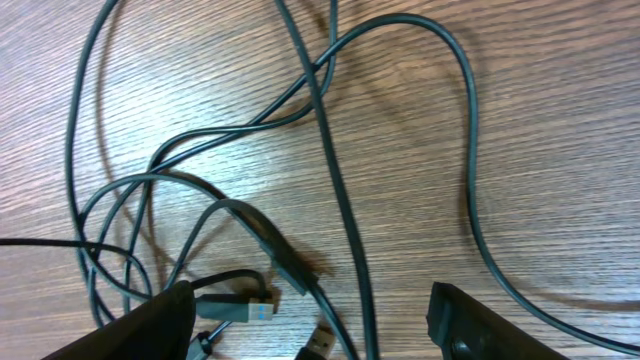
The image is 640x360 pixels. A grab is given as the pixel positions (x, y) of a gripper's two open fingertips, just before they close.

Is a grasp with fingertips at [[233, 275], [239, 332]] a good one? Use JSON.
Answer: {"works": true}

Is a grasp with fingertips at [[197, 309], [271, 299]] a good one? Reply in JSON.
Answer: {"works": false, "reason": "slips"}

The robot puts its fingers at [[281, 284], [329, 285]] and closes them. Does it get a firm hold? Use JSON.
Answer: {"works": false, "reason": "slips"}

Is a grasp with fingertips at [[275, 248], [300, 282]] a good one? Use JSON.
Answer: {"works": false, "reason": "slips"}

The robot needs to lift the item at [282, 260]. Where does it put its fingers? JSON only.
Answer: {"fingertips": [[274, 278], [301, 252]]}

